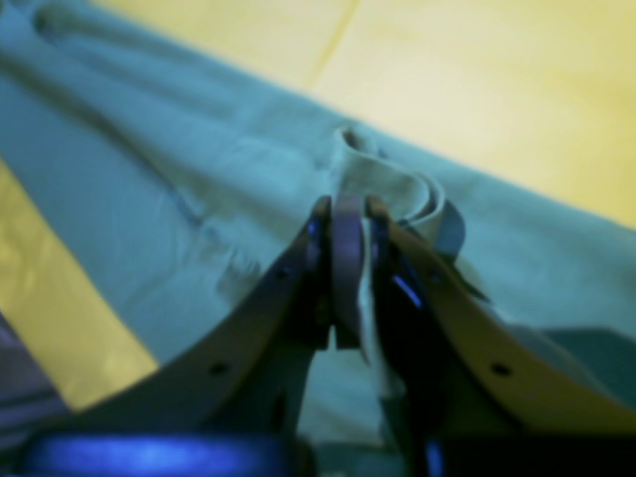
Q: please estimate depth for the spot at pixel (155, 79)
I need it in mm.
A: 250 millimetres.
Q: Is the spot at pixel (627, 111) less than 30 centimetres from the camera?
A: Yes.
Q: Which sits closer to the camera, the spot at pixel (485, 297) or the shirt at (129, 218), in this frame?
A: The spot at pixel (485, 297).
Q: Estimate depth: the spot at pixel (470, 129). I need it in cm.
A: 16.7 centimetres.
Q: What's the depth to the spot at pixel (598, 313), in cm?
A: 12.7 centimetres.
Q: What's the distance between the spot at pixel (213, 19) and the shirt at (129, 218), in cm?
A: 13.7 centimetres.
